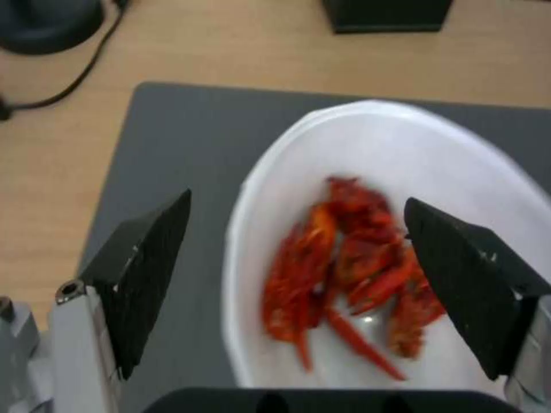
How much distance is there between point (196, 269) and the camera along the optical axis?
0.850ft

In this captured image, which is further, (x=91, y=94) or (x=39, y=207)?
(x=91, y=94)

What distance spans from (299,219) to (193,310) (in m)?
0.110

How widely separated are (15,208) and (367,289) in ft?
1.116

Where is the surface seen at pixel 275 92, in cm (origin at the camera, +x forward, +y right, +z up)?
(37.6, 0.1, 11.7)

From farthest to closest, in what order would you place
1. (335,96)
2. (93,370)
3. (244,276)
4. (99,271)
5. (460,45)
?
(460,45) > (335,96) > (244,276) > (99,271) > (93,370)

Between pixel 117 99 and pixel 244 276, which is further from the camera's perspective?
pixel 117 99

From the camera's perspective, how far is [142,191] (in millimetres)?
291

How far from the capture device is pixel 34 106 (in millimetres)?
331

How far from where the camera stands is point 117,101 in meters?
0.349

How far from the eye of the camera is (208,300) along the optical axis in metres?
0.247

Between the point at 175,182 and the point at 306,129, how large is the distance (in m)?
0.157

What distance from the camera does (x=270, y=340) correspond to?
0.217 meters

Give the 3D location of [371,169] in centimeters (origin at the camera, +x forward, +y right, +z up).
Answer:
(24.8, 8.6, 2.6)

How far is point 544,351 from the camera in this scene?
0.068 metres

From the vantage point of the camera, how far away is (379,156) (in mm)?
243

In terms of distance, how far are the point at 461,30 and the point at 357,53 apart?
22.1 cm

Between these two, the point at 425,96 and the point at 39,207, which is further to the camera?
the point at 425,96

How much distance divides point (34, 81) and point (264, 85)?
0.977 ft

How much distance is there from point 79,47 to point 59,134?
0.132m

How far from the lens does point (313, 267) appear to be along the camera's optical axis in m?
0.225

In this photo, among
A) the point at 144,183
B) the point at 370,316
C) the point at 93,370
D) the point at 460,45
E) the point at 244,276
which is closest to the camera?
the point at 93,370

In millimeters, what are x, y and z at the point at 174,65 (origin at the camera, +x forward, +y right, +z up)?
(389, -141, 150)
